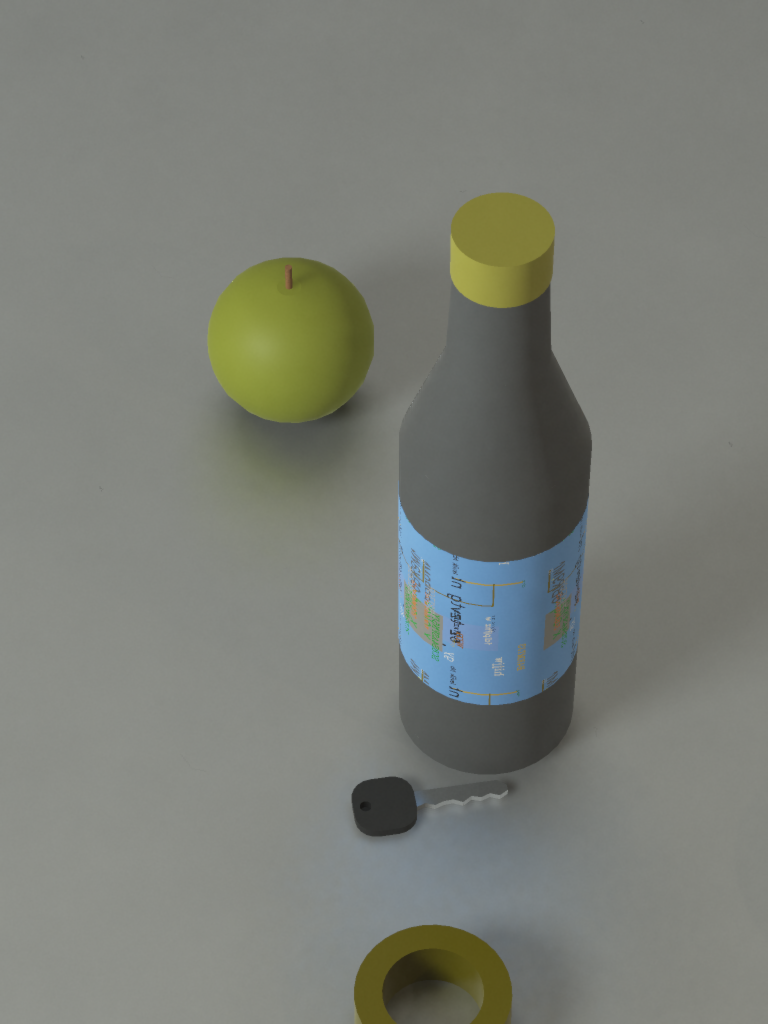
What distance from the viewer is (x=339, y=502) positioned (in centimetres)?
115.2

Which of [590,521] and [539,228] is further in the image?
[590,521]

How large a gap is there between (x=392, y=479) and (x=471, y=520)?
0.616ft

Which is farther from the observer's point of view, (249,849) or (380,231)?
(380,231)

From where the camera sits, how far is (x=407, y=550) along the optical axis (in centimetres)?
101.0

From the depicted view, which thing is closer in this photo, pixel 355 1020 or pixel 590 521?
pixel 355 1020

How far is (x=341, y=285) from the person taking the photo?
3.775ft

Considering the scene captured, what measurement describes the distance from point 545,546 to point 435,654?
6.7 cm

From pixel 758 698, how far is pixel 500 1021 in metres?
0.167

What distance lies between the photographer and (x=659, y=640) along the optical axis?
1.112 meters

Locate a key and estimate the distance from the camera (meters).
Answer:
(405,802), 1.065 meters

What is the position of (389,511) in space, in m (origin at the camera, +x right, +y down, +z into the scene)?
(0.002, 0.000, 1.149)

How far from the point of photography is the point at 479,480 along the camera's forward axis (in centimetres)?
96.4

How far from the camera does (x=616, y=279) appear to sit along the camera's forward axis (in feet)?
4.010

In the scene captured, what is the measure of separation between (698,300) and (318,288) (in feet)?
0.525

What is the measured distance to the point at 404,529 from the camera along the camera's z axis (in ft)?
3.300

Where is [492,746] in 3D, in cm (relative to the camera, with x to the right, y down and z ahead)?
(3.6, 7.8, 106.3)

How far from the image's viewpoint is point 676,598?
1.124 m
